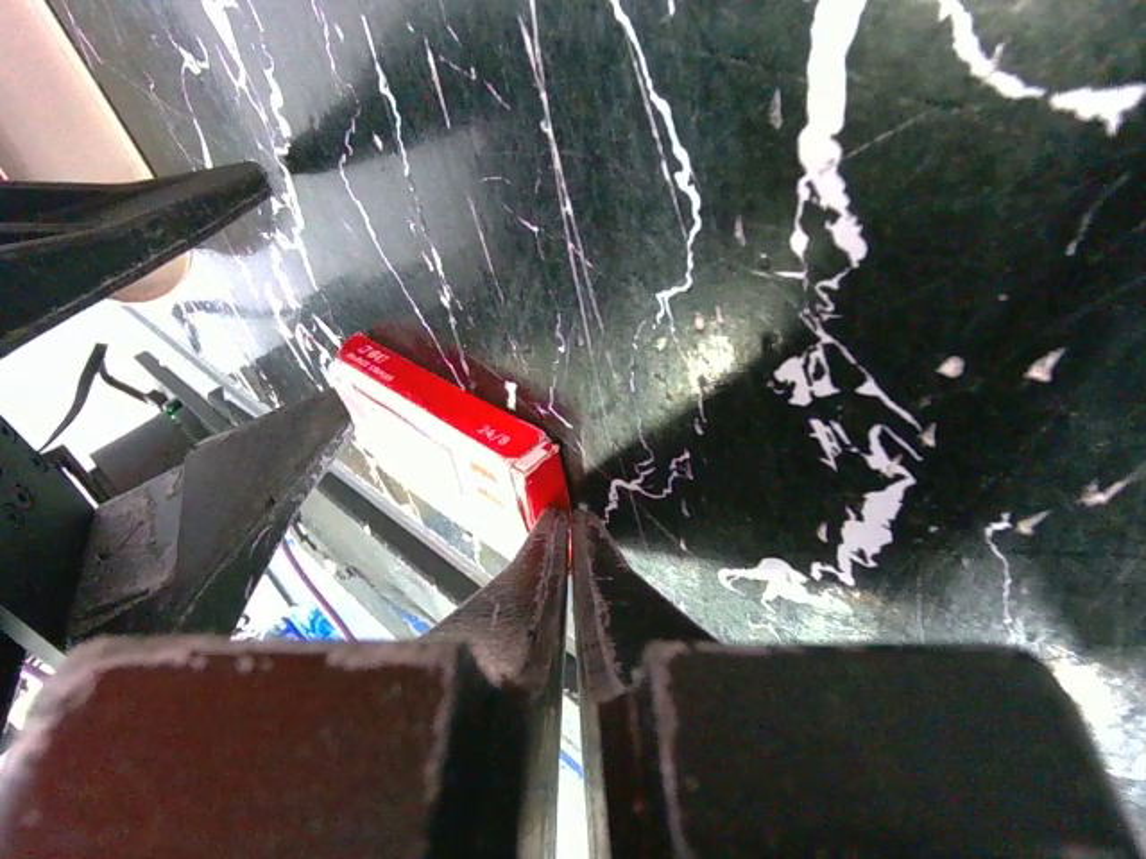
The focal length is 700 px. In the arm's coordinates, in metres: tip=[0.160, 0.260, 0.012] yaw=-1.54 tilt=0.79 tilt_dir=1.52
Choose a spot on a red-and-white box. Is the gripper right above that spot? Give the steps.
Red-and-white box: at (478, 464)
Where the gripper would land: (571, 528)
Offset right in the image ≈ -0.020 m
Offset up in the image ≈ 0.011 m
Image right, in the arm's axes = (cos(yaw), sin(yaw)) = (cos(-1.54), sin(-1.54)) = (0.031, -1.000)
Image up, in the arm's axes = (-sin(yaw), cos(yaw)) = (1.000, 0.031)
Move = offset right * image right + offset up * image up = -0.020 * (0.031, -1.000) + 0.011 * (1.000, 0.031) = (0.010, 0.020) m
New position = tip + move = (0.160, 0.260) + (0.010, 0.020) = (0.170, 0.280) m
Distance to move = sqrt(0.010^2 + 0.020^2) = 0.022 m
Lined up (within 0.02 m)? 0.022 >= 0.02, so no
